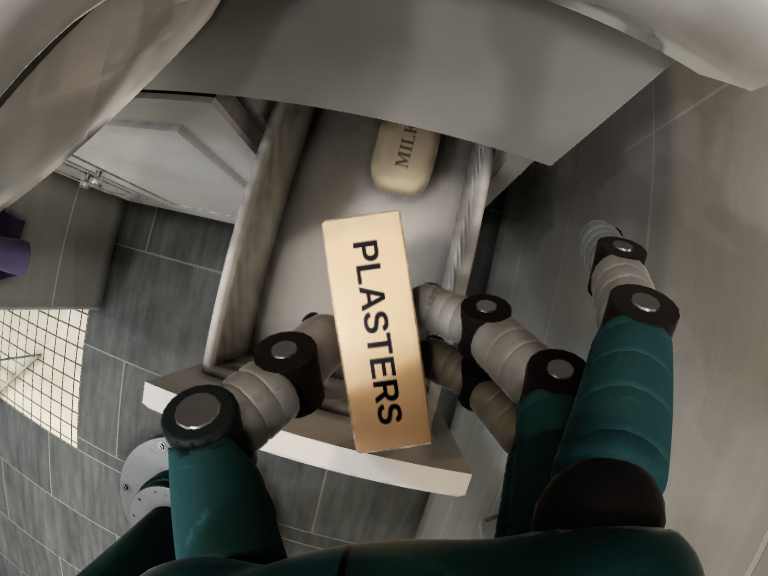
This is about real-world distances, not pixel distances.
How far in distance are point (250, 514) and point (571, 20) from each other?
0.515 ft

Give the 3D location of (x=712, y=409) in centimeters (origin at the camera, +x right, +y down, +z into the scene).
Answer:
(21.5, 8.0, 18.7)

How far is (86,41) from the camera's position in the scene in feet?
0.20

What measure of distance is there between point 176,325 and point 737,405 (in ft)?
3.46

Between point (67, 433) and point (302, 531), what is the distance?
0.80 meters

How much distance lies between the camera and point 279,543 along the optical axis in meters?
0.07

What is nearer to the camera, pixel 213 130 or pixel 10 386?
pixel 213 130

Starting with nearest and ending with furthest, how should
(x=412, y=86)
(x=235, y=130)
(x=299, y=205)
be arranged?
(x=412, y=86), (x=235, y=130), (x=299, y=205)

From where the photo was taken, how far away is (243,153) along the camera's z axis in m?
0.31

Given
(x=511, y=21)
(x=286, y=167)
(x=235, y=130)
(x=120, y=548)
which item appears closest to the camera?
(x=511, y=21)

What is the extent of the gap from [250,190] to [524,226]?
1.931ft

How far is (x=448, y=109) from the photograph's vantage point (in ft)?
0.57

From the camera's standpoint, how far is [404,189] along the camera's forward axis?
12.74 inches

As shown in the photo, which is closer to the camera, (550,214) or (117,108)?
(117,108)

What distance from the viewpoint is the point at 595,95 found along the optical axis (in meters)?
0.13

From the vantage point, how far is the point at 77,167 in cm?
52.2

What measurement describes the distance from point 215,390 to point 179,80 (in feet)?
0.62

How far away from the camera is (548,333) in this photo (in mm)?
503

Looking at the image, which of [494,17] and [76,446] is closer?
[494,17]

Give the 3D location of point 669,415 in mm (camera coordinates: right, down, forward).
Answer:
(45, 20, 49)

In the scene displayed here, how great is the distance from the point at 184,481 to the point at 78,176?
849mm

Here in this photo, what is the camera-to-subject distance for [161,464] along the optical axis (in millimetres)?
851

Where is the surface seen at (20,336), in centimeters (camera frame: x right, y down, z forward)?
(-120.3, 16.0, 90.9)
